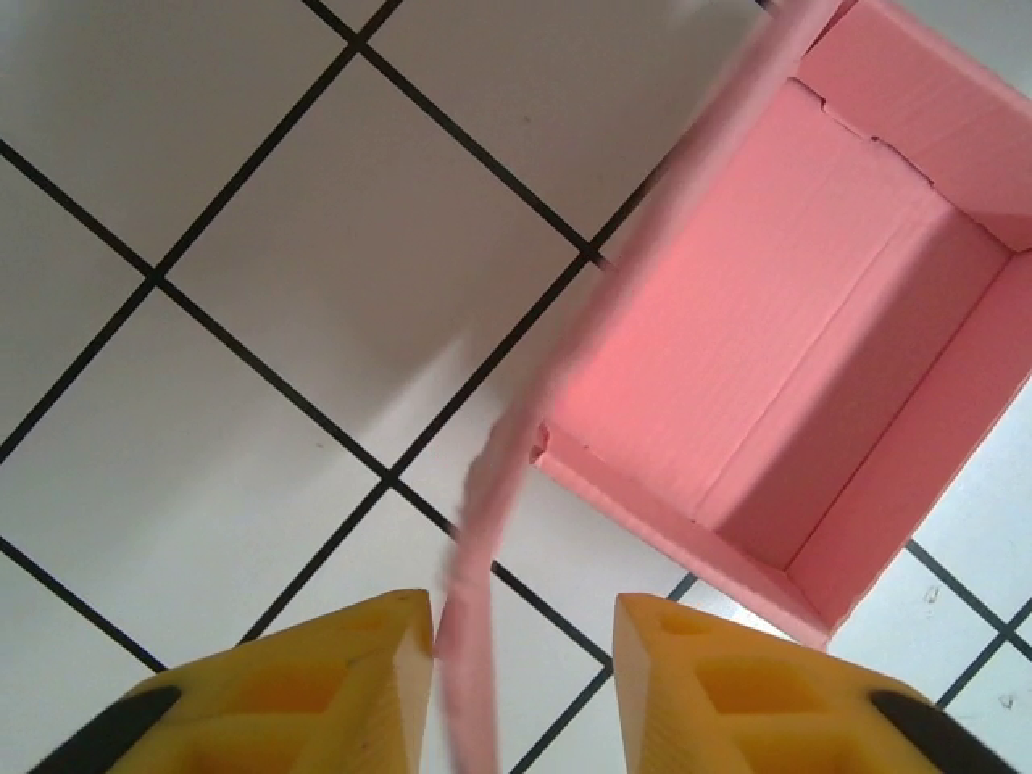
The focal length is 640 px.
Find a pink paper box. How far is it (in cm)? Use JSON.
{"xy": [771, 407], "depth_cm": 21.6}
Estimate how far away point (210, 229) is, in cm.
20.5
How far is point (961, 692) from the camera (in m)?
0.225
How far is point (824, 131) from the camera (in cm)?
21.2
